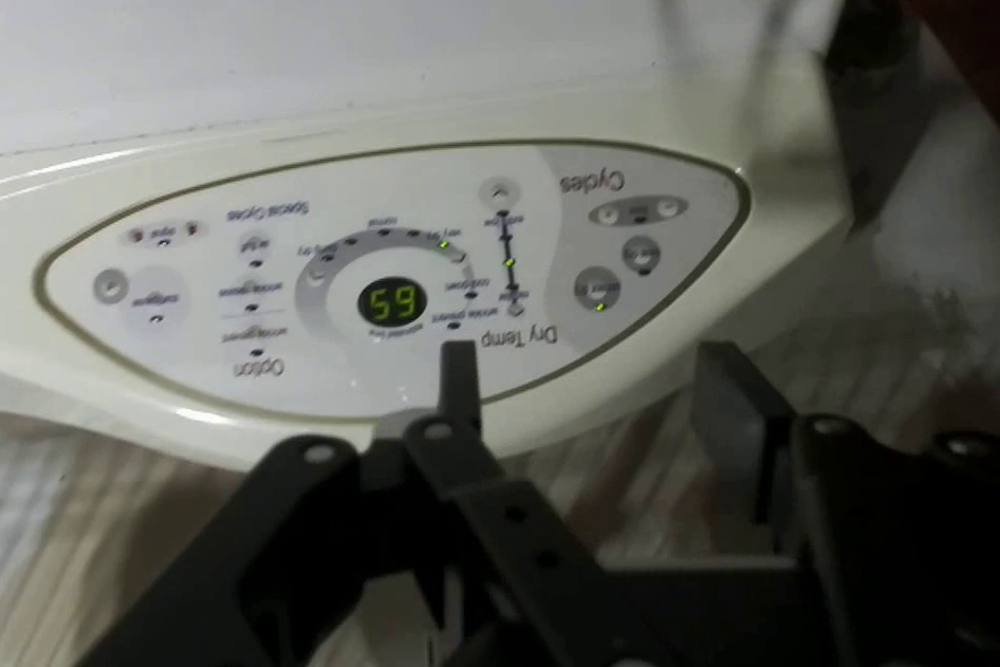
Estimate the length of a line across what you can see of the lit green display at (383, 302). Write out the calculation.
True size ≈ 3.5 cm
Edge pixels: (356, 302), (426, 302)
Size in the image = 426 − 356 = 70 px
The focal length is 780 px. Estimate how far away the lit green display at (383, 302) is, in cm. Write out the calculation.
Distance from the camera = focal length × true size / size in the image = 780 × 3.5 / 70 = 39.0 cm
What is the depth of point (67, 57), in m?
0.364
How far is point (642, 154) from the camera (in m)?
0.384
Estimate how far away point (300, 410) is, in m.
0.382
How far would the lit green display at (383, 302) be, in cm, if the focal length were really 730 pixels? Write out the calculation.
Distance from the camera = focal length × true size / size in the image = 730 × 3.5 / 70 = 36.5 cm
